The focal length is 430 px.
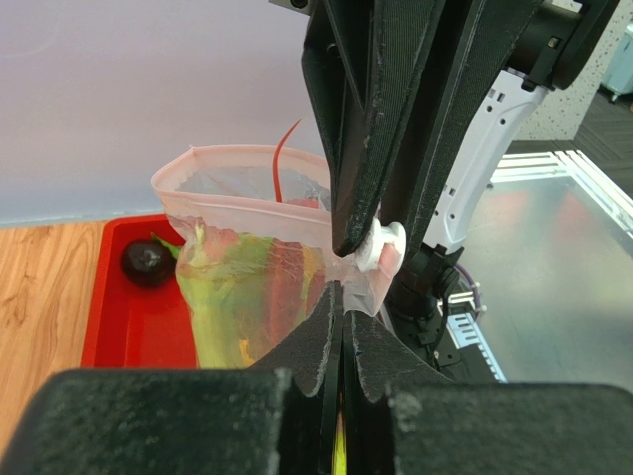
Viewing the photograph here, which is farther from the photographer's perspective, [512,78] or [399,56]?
[512,78]

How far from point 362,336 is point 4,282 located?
665mm

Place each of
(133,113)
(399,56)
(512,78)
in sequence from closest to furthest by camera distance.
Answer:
1. (399,56)
2. (512,78)
3. (133,113)

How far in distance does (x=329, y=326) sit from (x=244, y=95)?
621 mm

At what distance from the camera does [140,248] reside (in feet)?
1.884

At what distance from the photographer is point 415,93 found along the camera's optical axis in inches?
4.17

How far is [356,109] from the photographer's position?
124 mm

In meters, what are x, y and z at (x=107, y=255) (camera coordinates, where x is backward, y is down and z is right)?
(-0.544, 0.022, -0.257)

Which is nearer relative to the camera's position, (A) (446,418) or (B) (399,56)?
(A) (446,418)

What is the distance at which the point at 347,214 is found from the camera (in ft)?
0.380

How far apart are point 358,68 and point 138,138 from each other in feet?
2.094

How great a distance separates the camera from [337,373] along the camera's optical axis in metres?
0.080

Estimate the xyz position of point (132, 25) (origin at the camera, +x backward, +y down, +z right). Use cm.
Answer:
(-57.0, -27.5, -23.7)

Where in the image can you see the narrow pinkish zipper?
(235, 152)

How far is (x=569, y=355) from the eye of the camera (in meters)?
0.560

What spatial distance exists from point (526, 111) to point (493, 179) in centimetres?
45.4

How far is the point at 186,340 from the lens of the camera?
1.800 feet

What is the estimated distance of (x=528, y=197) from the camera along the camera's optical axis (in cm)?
80.3
